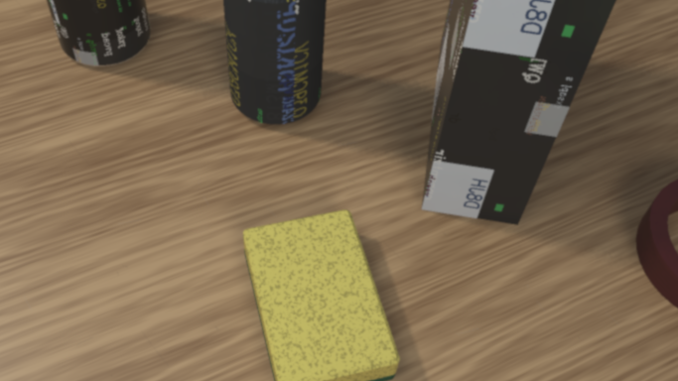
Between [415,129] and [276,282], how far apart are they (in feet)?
0.55

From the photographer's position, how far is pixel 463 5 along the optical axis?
0.43 metres

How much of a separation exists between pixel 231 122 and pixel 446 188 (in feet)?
0.52

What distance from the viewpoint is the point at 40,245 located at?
0.48 m

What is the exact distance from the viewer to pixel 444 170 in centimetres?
47.7

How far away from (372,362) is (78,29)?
0.30 m

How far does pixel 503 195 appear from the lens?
48.8 cm

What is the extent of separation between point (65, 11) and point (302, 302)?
0.26 metres

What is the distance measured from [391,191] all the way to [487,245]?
7.1cm

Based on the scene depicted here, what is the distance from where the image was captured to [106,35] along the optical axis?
1.782ft

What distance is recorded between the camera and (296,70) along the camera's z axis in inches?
19.81

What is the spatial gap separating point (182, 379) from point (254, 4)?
0.22 meters

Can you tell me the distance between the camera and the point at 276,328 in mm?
432

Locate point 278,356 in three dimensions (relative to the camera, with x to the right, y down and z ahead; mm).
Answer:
(-32, 88, 423)

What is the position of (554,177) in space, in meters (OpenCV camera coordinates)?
(0.145, -0.009, 0.536)

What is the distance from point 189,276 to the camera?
0.48m

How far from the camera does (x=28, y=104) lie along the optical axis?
1.792 feet

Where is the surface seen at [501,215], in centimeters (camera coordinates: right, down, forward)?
(10.3, 1.6, 50.5)
